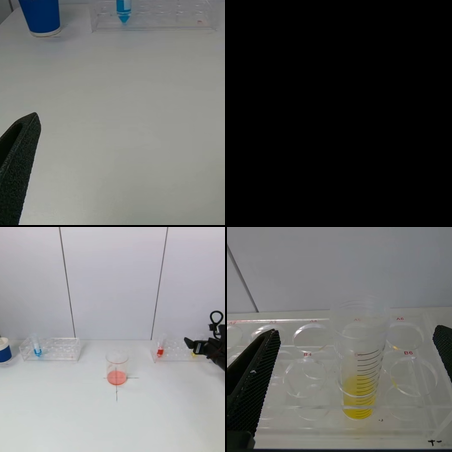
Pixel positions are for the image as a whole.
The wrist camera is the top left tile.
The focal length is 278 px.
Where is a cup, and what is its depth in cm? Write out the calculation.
Position in the image: (40, 4)
Opposite edges: (20, 7), (58, 4)
Apparent size = √((58 - 20)² + (7 - 4)²) = 38 px
Actual size ≈ 6.7 cm
Depth = focal length × actual size / apparent size = 278 × 6.7 / 38 = 49.0 cm
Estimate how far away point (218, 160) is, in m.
0.281
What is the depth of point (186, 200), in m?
0.248
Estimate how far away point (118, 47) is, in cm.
47.8
